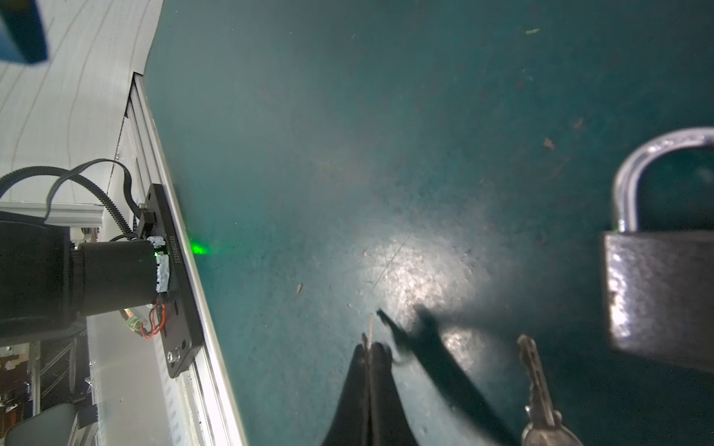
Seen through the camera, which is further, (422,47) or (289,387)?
(289,387)

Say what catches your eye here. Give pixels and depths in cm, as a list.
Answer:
- steel shackle (626, 195): 6.9 cm
- thin silver key (370, 324): 12.0 cm

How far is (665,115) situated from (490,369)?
0.089 m

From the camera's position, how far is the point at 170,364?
0.246 m

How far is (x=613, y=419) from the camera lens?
72 millimetres

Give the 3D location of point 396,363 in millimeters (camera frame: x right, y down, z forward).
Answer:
(12, 62, 112)

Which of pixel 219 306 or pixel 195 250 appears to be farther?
pixel 195 250

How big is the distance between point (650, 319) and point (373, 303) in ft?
0.296

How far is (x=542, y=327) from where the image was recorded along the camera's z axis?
0.269ft

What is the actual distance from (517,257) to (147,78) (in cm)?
50.5

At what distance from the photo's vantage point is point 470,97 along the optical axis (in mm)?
97

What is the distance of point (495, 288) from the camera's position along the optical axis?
9.0cm

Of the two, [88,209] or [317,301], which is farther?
[88,209]

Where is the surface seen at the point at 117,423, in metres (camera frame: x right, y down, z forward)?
(-0.382, 0.294, 0.379)

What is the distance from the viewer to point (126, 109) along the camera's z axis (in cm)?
42.8

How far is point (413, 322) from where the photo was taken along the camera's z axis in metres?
0.108

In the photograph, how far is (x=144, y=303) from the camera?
0.811 ft

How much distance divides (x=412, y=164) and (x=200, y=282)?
236 mm
